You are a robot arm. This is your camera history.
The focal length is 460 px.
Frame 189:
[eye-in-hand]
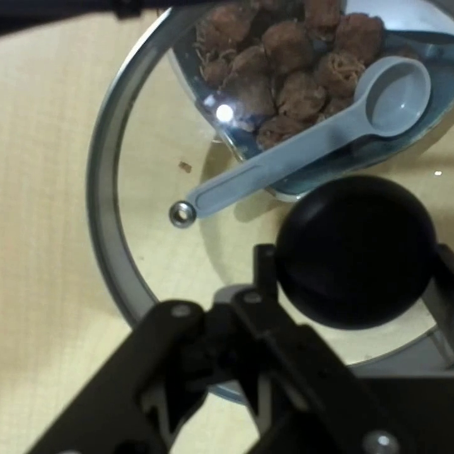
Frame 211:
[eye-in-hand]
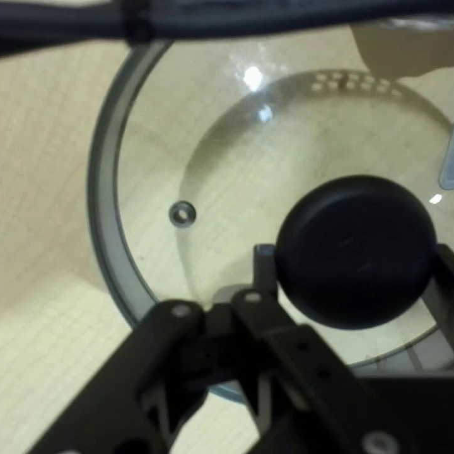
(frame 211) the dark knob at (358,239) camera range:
14.9 cm.
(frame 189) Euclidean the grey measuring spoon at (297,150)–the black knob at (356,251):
12.6 cm.
